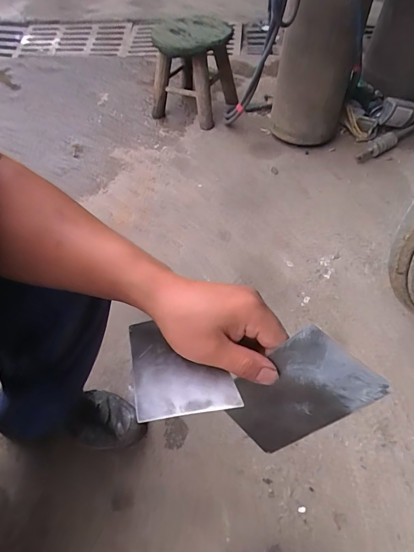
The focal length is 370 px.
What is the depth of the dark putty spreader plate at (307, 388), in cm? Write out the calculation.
Edges: (248, 436), (353, 356)
Actual span ≈ 10.8 cm
Apparent span = √((353 − 248)² + (436 − 356)²) = 132 px
Distance = focal length × actual span / apparent span = 370 × 10.8 / 132 = 30.3 cm
